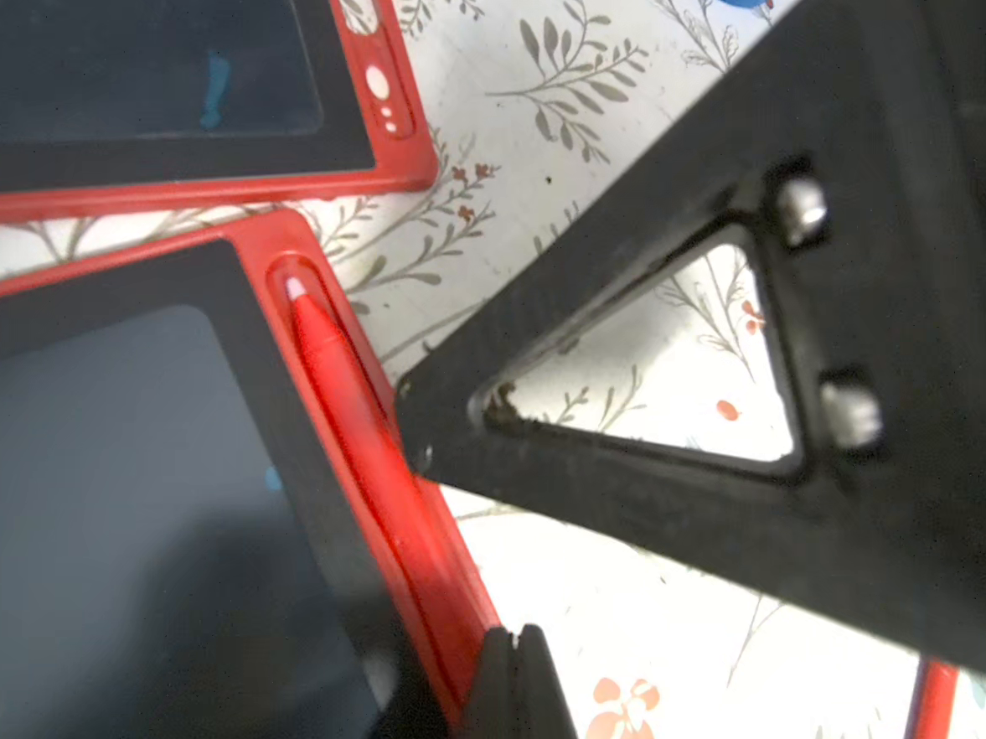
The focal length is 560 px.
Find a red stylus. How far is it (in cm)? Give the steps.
Pixel: (329, 358)
Edges: (293, 277), (464, 651)
Apparent size = √((464 − 293)² + (651 − 277)²) = 411 px
Actual size ≈ 7.3 cm
Depth = focal length × actual size / apparent size = 560 × 7.3 / 411 = 9.9 cm
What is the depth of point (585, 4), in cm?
18.2
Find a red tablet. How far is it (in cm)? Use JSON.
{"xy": [72, 605], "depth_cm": 8.4}
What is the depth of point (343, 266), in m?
0.120
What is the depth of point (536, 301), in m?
0.073
